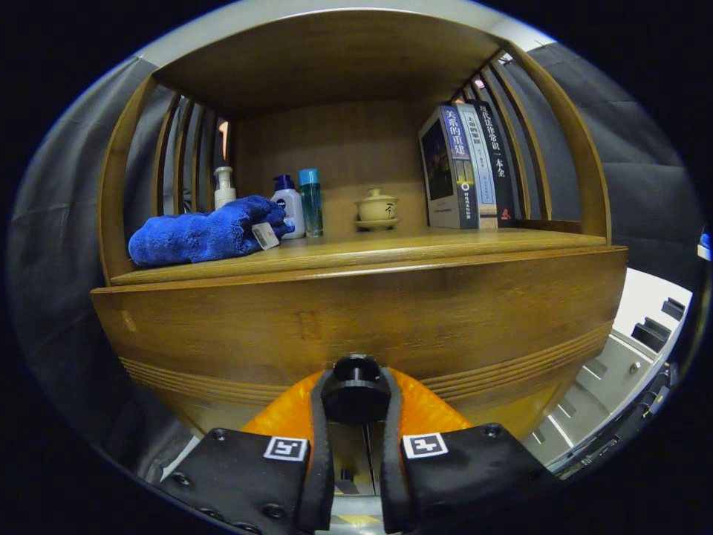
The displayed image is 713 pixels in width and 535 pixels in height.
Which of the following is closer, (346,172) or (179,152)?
(179,152)

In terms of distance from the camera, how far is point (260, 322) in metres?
0.162

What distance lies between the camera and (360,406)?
113 mm

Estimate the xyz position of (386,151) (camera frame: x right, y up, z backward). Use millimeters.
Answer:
(67, 298, -483)

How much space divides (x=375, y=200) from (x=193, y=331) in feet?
1.189

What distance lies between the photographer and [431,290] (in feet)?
0.523

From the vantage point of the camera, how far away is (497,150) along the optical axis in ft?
0.995

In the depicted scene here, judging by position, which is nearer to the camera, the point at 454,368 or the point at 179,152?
the point at 454,368

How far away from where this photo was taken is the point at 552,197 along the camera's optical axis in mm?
241

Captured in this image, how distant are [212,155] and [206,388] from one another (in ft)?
1.575

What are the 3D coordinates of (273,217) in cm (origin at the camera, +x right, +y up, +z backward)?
(-11.3, 7.9, -31.3)

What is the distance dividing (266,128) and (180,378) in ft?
1.961

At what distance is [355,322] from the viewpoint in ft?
0.531

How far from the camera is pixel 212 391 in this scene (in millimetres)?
171

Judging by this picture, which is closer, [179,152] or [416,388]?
[416,388]

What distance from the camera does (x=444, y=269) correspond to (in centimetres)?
15.7

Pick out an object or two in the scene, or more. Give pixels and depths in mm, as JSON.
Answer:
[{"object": "black drawer knob", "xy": [355, 394], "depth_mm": 115}]

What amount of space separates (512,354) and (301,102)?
0.654 m
